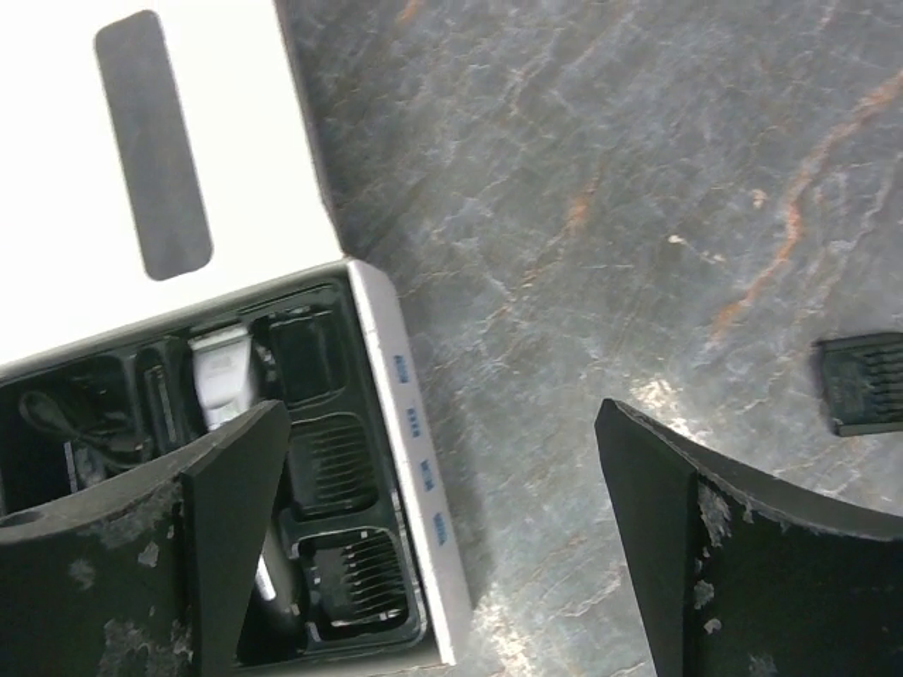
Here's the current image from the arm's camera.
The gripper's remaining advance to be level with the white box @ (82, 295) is 143 mm.
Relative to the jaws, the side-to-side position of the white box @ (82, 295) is 207 mm left.
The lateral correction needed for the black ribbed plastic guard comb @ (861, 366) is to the right.
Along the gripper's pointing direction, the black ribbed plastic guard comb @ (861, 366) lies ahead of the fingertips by 87 mm.
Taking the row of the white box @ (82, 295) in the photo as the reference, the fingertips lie below it.
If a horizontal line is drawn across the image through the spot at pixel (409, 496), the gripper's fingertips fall above it.
